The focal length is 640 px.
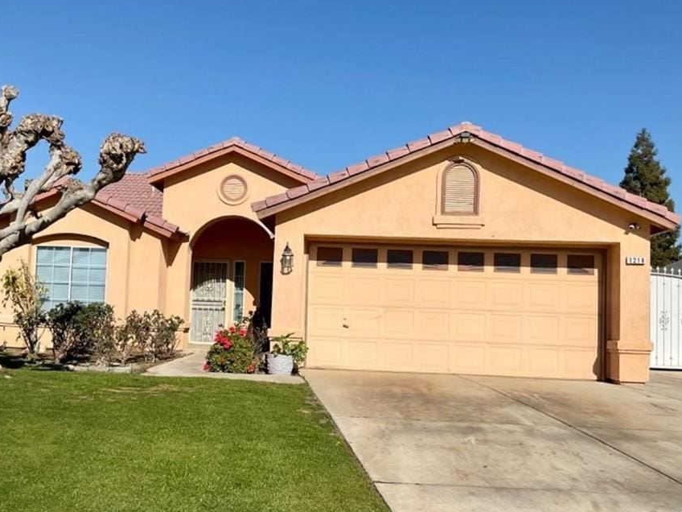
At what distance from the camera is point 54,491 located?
14.0ft

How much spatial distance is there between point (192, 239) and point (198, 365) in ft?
16.1

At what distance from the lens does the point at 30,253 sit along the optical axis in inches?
560

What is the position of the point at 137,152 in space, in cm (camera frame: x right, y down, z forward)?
(-271, -138, 850)

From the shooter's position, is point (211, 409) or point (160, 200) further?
point (160, 200)

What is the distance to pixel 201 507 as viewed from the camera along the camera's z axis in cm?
414

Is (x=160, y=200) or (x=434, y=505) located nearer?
(x=434, y=505)

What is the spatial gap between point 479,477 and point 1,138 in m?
8.05

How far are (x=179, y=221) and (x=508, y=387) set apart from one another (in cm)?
925

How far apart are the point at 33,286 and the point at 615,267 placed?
11773mm

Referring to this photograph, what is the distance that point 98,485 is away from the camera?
4.42 m

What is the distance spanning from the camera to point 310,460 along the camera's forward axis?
17.6 ft

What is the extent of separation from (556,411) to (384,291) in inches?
174

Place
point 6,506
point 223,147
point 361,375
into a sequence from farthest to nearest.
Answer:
point 223,147
point 361,375
point 6,506

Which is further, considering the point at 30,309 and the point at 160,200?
the point at 160,200

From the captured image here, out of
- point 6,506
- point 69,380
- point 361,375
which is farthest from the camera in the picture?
point 361,375

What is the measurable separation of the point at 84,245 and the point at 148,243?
54.3 inches

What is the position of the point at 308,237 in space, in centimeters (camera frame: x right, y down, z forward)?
(-60, -35, 1183)

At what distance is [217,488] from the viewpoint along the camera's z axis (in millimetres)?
4522

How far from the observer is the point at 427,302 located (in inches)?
470

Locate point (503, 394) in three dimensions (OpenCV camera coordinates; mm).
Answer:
(2372, 2033, 9435)

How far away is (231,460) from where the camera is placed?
205 inches

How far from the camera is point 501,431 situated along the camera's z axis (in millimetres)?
6922
